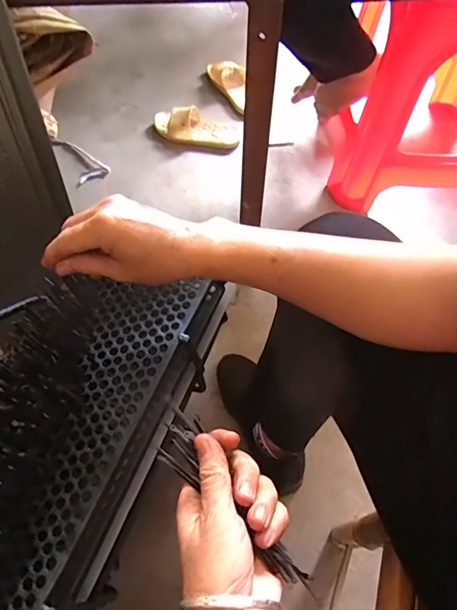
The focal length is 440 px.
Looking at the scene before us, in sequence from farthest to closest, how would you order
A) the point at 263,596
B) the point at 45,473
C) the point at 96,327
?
1. the point at 96,327
2. the point at 45,473
3. the point at 263,596

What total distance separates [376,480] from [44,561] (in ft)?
1.00

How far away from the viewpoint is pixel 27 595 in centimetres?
30.3

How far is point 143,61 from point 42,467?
1.42 meters

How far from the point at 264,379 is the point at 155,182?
1.884 ft

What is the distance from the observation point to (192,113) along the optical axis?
1.16m

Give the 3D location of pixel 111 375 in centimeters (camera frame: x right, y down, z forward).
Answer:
(-10.3, 6.1, 38.4)

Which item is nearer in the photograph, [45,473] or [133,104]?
[45,473]

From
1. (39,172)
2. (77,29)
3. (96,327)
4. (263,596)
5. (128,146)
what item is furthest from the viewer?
(128,146)

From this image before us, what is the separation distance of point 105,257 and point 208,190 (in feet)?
2.53

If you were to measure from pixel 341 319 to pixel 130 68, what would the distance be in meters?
1.38

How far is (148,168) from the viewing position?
3.649ft

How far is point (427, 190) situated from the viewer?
1024 mm

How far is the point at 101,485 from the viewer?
0.33m

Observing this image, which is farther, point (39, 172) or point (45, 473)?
point (39, 172)

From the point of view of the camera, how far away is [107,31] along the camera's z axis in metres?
1.38

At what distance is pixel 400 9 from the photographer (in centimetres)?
75.5

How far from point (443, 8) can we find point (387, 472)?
71.8 centimetres

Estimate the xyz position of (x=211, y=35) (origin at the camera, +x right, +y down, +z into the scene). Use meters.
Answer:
(-0.052, -0.816, 1.332)

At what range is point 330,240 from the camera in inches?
14.01

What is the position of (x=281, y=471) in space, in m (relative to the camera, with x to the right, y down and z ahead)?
(0.085, 0.265, 0.701)

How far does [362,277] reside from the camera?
0.33 meters

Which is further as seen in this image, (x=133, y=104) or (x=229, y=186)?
(x=133, y=104)
